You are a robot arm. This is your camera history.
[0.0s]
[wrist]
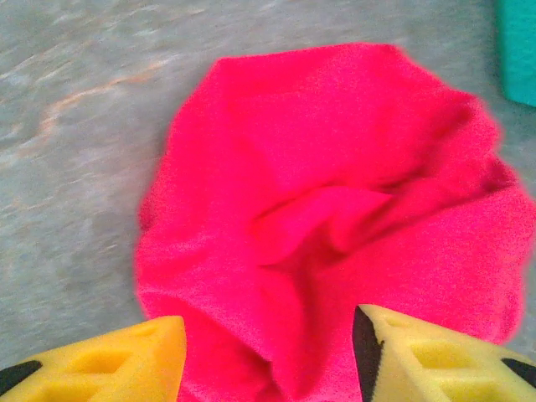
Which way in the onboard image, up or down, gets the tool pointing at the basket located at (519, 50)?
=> Up
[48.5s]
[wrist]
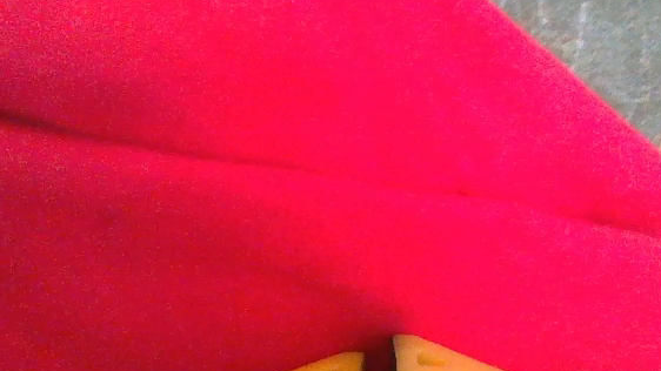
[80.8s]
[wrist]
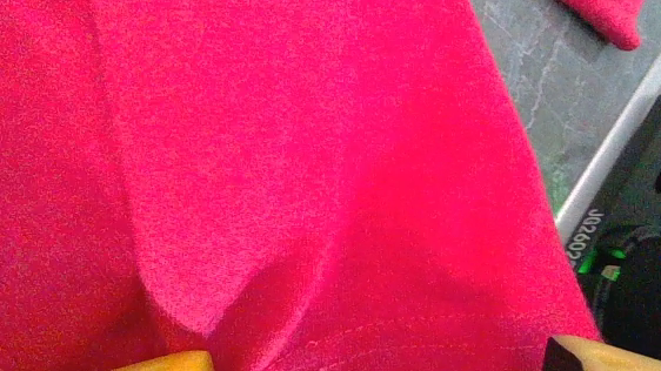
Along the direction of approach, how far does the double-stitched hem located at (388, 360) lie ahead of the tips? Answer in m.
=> 0.013 m
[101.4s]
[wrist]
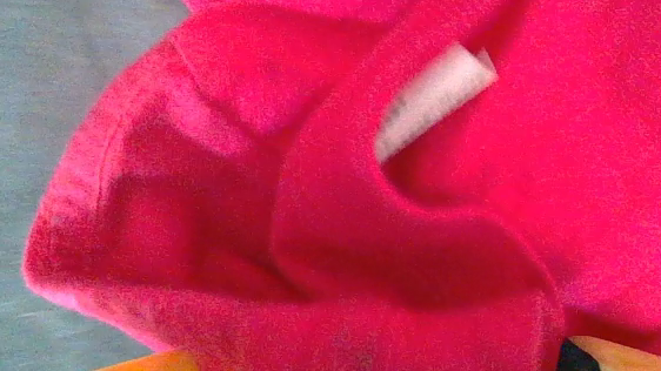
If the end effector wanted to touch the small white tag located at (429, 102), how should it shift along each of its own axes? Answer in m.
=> 0.011 m to the right, 0.047 m up, 0.025 m forward
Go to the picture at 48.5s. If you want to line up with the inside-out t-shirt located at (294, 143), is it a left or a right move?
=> Left
